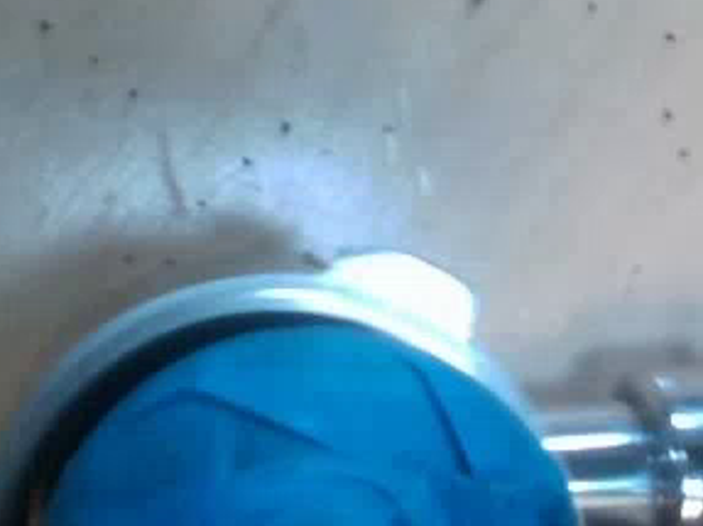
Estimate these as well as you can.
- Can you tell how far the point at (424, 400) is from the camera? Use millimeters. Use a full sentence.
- The distance from the camera to the point at (424, 400) is 123 mm.
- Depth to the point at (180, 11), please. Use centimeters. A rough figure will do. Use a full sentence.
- The point at (180, 11) appears at a camera distance of 17 cm.
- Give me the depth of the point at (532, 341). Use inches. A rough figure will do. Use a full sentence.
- Looking through the camera, the point at (532, 341) is about 7 in away.
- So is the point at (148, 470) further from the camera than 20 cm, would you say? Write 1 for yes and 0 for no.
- 0
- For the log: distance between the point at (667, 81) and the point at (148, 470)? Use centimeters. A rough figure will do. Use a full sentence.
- The segment joining the point at (667, 81) and the point at (148, 470) has a length of 9 cm.
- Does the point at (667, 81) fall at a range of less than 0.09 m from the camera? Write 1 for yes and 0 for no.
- 0
